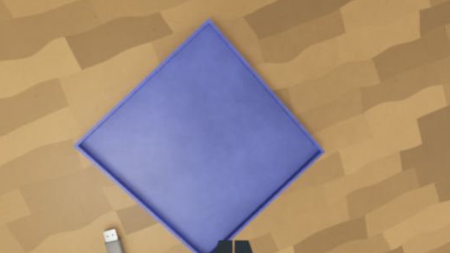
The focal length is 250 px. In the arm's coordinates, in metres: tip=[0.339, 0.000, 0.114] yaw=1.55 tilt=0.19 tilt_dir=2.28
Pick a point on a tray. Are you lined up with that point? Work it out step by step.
Tray: at (201, 143)
Spot straight below the gripper: (212, 153)
Offset right in the picture ≈ -0.011 m
Offset up in the picture ≈ 0.011 m
Picture right, in the arm's axes = (cos(yaw), sin(yaw)) = (cos(1.55), sin(1.55)) = (0.021, 1.000)
Picture up, in the arm's axes = (-sin(yaw), cos(yaw)) = (-1.000, 0.021)
Move = offset right × picture right + offset up × picture up = -0.011 × (0.021, 1.000) + 0.011 × (-1.000, 0.021) = (-0.011, -0.011) m
Goal = tip + move = (0.339, 0.000) + (-0.011, -0.011) = (0.328, -0.011) m
Distance to move = √((-0.011)² + (-0.011)²) = 0.016 m
Lined up (within 0.02 m)? 0.016 < 0.02, so yes
